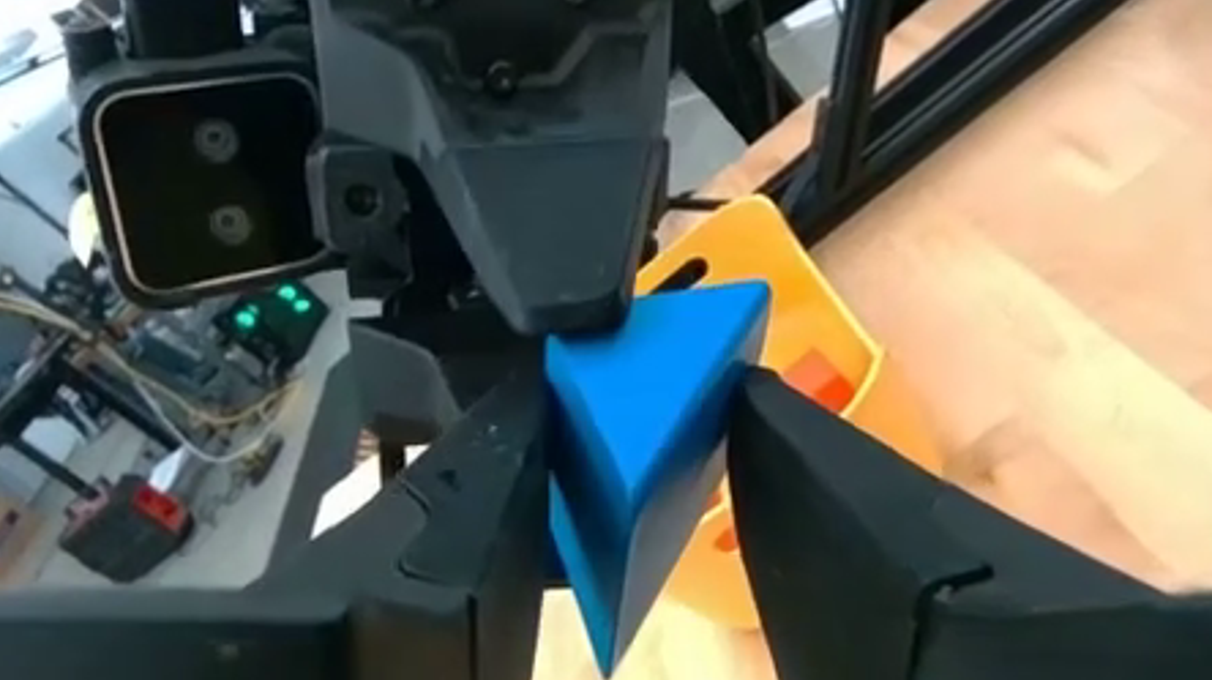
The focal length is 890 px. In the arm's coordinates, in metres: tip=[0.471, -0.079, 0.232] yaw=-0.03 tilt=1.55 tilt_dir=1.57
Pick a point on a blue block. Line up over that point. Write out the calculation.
Blue block: at (642, 380)
Spot straight below the gripper: (637, 424)
Error right in the image ≈ 0.007 m
Error up in the image ≈ -0.011 m, after correcting for the viewing angle (in raw pixels, the point is above the landing spot)
Image right, in the arm's axes = (cos(yaw), sin(yaw)) = (cos(-0.03), sin(-0.03)) = (1.000, -0.030)
Image up, in the arm's axes = (-sin(yaw), cos(yaw)) = (0.030, 1.000)
Move = error right × image right + error up × image up = 0.007 × (1.000, -0.030) + (-0.011) × (0.030, 1.000) = (0.007, -0.011) m
New position = tip + move = (0.471, -0.079) + (0.007, -0.011) = (0.478, -0.090) m
Distance to move = √(0.007² + (-0.011)²) = 0.013 m
Lined up to begin with (within 0.02 m)? 0.013 < 0.02, so yes
